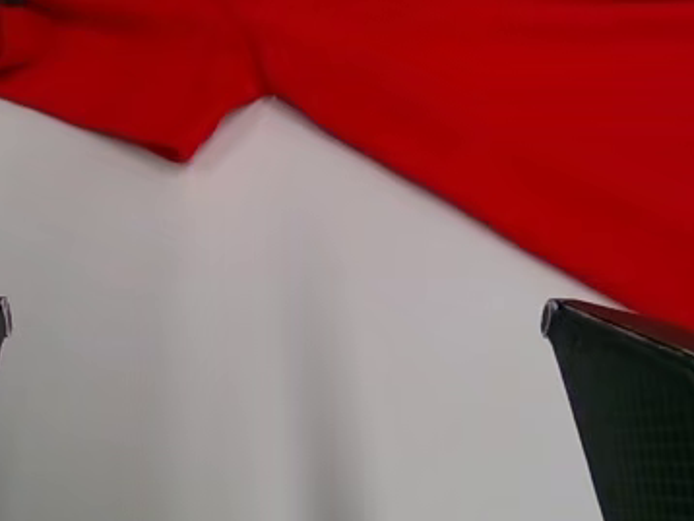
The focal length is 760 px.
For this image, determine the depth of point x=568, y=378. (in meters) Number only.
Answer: 0.103
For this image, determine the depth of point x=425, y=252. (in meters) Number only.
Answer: 0.215
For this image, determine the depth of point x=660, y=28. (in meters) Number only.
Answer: 0.287
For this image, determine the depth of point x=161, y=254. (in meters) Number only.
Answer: 0.205
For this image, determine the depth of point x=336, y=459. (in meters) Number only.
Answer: 0.175
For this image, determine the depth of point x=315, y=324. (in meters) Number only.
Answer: 0.196
